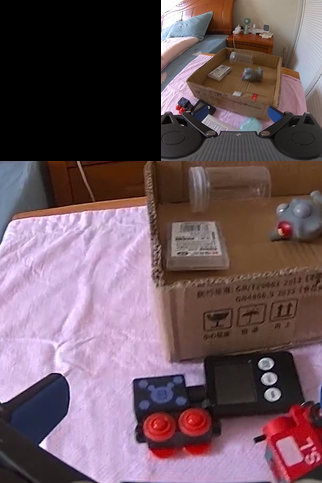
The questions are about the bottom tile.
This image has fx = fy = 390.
Query: Guess how far the red toy train @ column 301, row 443 is from the lens. (in centimetres) No need to be exact.
Result: That's 21 cm.
Query: How far apart, point to point, are the grey toy animal @ column 307, row 217 and the flat packet @ column 197, row 244? (in centimetres) No need to be exact.
Result: I get 11 cm.
Query: Please verify whether the lens is less than 50 cm from the flat packet @ column 197, row 244.
Result: Yes.
Query: Quick one: depth of the grey toy animal @ column 307, row 217? (in centimetres) No need to be exact.
Result: Close to 34 cm.
Query: Which has the larger depth value, the surface at column 195, row 278 or the black timer @ column 249, row 383?
Result: Looks like the surface at column 195, row 278.
Query: Depth estimate for the open cardboard box @ column 252, row 311, please. (in centimetres) No need to be exact.
Result: Roughly 26 cm from the viewpoint.
Query: If you stretched a string from the pink cloth @ column 74, row 300 straight to the open cardboard box @ column 252, row 311, how long would it be? (in centimetres) No need to be exact.
Result: ~17 cm
Query: For this image, determine the depth of the surface at column 285, row 405. (in centimetres) No need to be exact.
Result: 25 cm or so.
